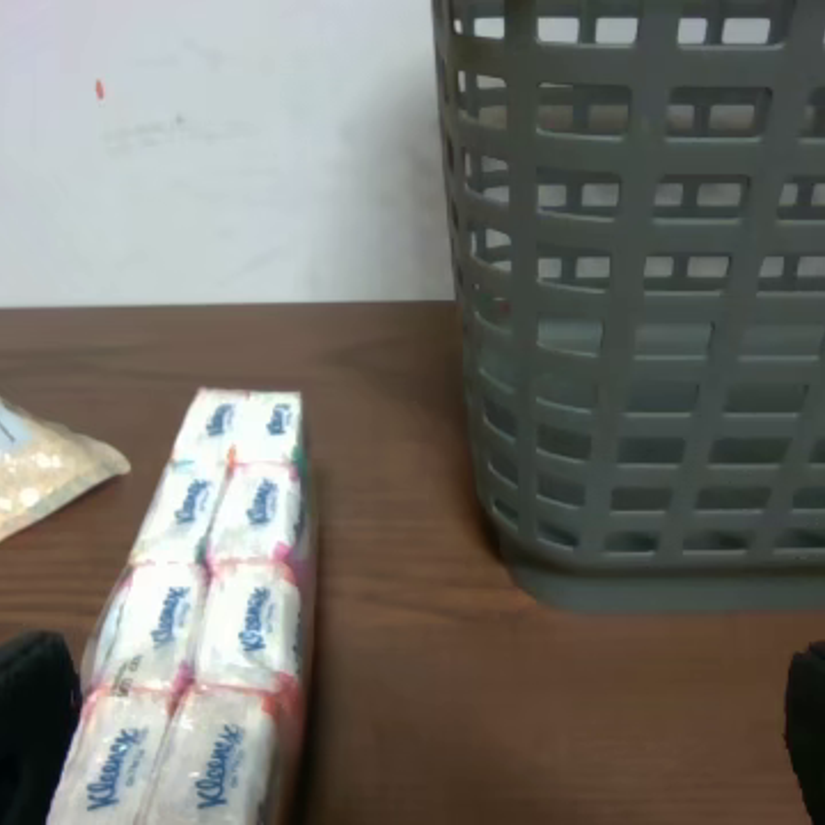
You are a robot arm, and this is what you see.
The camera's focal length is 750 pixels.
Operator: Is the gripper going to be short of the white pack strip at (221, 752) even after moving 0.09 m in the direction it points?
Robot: No.
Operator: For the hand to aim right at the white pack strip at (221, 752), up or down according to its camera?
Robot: Down.
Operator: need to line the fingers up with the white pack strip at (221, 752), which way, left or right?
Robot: Left.
